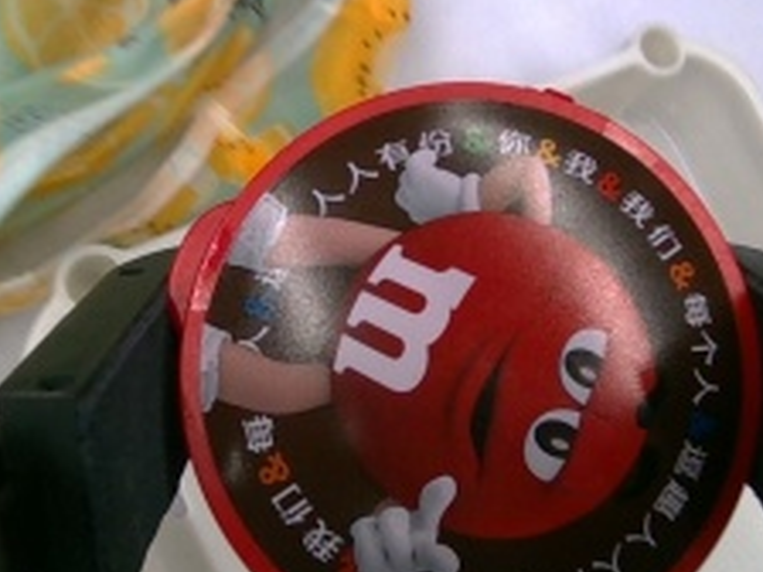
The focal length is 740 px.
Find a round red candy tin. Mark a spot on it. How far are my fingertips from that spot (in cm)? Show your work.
Where the fingertips would meet: at (445, 281), depth ≈ 11.2 cm
Round red candy tin: at (471, 348), depth ≈ 7.0 cm
Ahead = object depth - fingertip depth = 7.0 - 11.2 = -4.2 cm
Right of the fingertips ≈ -0.1 cm
Down from the fingertips ≈ 0.4 cm
Distance = √(ahead² + right² + down²) = √((-4.2)² + (-0.1)² + 0.4²) = 4.2 cm
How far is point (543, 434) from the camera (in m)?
0.070
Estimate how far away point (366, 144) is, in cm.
7.3
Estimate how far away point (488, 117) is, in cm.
7.4
